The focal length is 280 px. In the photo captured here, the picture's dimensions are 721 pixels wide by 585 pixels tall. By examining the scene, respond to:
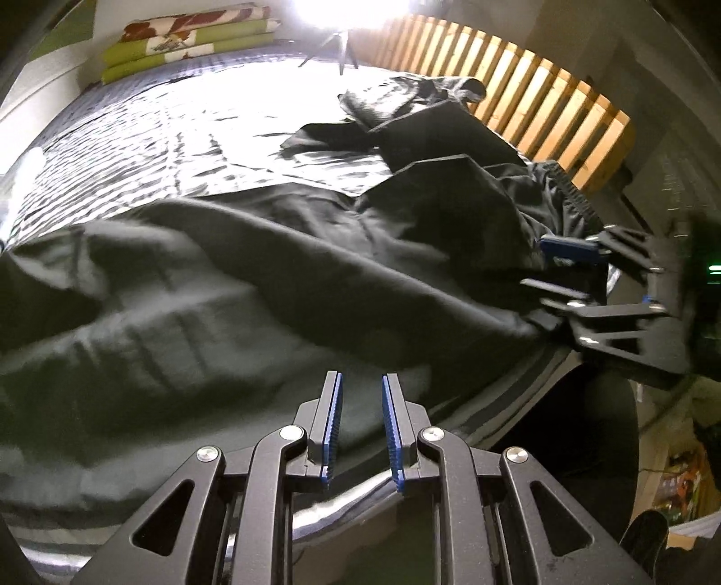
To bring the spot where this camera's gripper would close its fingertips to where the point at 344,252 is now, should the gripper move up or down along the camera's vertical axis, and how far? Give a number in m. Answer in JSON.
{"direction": "up", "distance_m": 0.069}

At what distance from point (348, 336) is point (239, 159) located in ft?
0.813

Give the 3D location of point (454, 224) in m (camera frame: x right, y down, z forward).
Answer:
(0.081, -0.071, 0.222)

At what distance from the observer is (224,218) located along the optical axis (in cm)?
18.2

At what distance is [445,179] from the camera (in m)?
0.213

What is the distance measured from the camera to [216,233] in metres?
0.183

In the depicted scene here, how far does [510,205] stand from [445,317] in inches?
4.85

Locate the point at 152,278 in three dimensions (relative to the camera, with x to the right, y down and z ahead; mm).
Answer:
(-150, -21, 159)

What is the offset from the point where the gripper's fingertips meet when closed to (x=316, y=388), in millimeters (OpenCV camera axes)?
(-26, 13, 27)

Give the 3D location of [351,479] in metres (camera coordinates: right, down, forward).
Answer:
(-0.005, 0.096, 0.134)

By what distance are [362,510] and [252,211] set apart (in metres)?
0.227

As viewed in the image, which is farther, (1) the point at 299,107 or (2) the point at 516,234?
(1) the point at 299,107

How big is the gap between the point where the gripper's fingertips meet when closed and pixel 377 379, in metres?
0.039

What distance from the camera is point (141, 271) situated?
158mm

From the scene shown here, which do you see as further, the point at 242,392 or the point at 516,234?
the point at 516,234

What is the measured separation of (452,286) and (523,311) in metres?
0.072

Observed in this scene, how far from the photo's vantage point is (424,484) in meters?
0.065

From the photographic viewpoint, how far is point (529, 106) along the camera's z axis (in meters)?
0.444

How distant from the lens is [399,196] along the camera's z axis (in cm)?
23.0

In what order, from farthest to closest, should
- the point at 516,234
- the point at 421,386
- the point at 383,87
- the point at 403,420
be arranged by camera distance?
the point at 383,87
the point at 516,234
the point at 421,386
the point at 403,420

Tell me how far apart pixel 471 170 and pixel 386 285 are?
13.2 centimetres

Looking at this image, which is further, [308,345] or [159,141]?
[159,141]

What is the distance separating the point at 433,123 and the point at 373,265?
208 mm

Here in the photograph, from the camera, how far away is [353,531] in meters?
0.116

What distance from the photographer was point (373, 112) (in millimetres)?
322

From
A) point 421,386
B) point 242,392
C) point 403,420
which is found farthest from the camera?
point 421,386

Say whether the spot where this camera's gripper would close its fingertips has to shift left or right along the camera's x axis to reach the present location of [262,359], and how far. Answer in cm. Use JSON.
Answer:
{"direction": "left", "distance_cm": 5.7}
